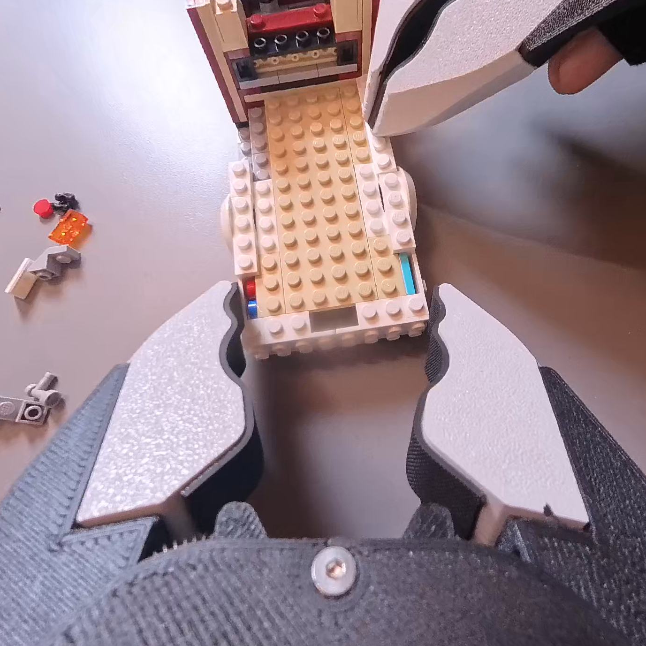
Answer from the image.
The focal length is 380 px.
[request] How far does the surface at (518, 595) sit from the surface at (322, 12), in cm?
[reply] 17.6 centimeters
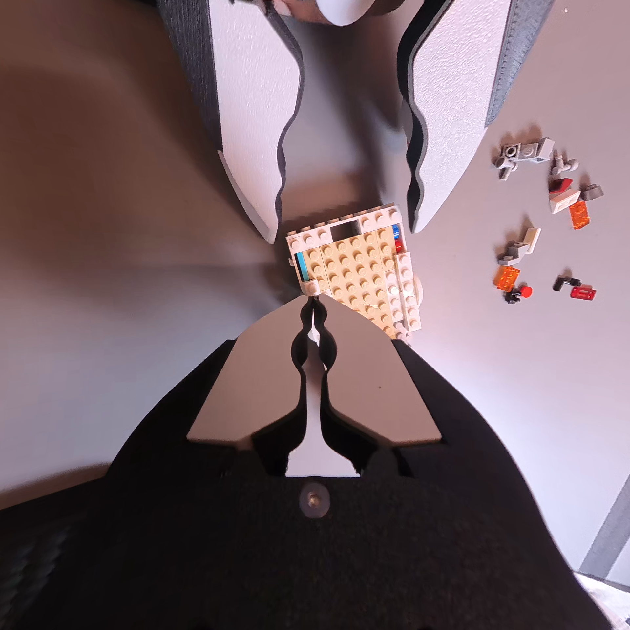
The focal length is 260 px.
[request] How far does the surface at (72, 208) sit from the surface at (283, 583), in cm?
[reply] 18.8 centimeters
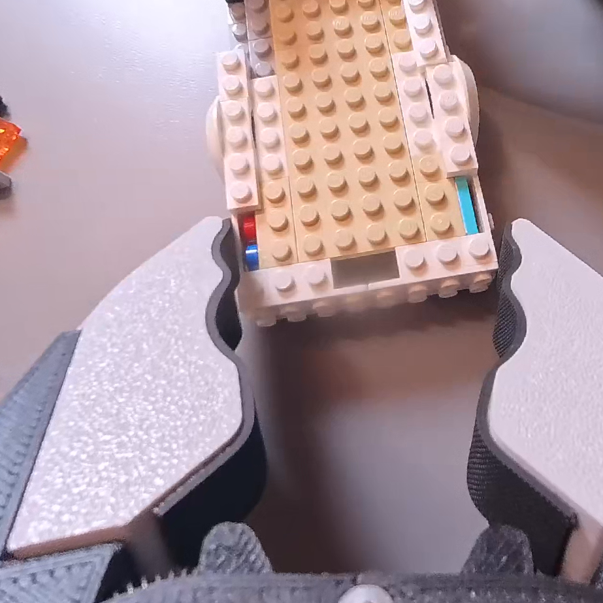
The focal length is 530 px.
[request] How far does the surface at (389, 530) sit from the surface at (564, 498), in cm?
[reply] 7.6 centimeters
